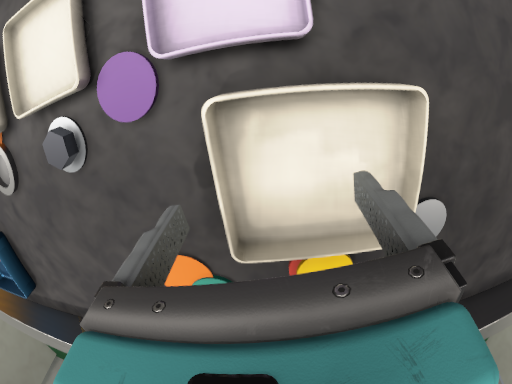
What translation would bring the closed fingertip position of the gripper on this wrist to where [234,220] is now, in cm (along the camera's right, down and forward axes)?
(-2.3, 1.5, 3.5)

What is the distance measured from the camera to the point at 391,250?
9.1cm

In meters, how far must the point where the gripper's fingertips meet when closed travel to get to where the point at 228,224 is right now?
0.033

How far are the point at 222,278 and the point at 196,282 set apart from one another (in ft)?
0.089

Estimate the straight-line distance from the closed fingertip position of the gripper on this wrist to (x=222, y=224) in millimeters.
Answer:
61

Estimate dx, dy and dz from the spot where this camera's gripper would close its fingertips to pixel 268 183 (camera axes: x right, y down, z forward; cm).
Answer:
(0.2, -1.3, 2.4)

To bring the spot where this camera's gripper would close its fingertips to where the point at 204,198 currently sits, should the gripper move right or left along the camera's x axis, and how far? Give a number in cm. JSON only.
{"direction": "left", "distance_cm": 4.7}

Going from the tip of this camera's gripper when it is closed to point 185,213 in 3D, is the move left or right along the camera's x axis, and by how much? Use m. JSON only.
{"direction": "left", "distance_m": 0.064}

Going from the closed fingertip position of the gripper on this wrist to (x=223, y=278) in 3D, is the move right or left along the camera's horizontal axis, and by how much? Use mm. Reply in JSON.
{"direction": "left", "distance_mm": 38}

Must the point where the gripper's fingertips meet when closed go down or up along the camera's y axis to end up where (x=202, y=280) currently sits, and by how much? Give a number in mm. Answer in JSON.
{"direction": "down", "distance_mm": 79}

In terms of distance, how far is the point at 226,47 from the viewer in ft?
0.452

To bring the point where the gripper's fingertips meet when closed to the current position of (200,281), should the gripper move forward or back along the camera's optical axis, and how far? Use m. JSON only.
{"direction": "forward", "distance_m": 0.072}

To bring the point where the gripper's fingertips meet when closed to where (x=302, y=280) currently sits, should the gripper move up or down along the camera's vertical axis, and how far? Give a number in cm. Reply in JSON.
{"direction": "down", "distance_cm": 1.7}

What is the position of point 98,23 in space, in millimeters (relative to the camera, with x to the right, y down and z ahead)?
(-118, -126, 126)

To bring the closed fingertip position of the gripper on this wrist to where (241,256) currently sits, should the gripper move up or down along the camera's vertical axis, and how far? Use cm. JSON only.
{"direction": "down", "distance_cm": 4.3}

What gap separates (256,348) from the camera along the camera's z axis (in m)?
0.046

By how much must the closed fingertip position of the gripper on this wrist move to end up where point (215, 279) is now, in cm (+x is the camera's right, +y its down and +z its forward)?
(-4.5, 7.7, 7.0)

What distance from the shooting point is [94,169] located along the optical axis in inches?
7.14
